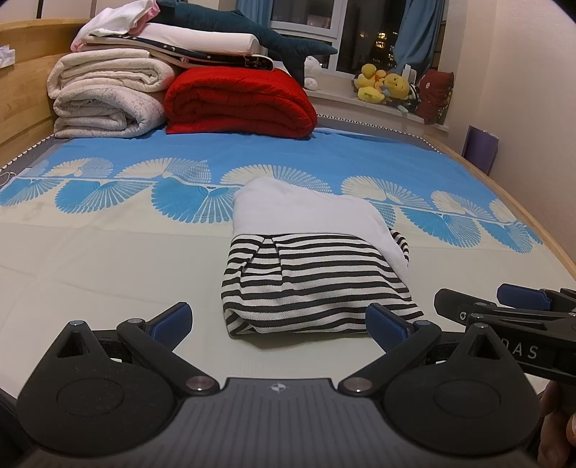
The surface at (200, 124) appears at a camera distance of 90.0 centimetres.
The camera's distance to the surface at (397, 54) is greater than its distance to the surface at (446, 41) by 38.2 centimetres.
The camera sees the surface at (342, 117) at a depth of 139.0 centimetres.
The straight-line distance between the surface at (446, 41) and the surface at (78, 70) is 213.9 centimetres.
Seen from the camera, the surface at (266, 350) lies at a depth of 29.6 centimetres.
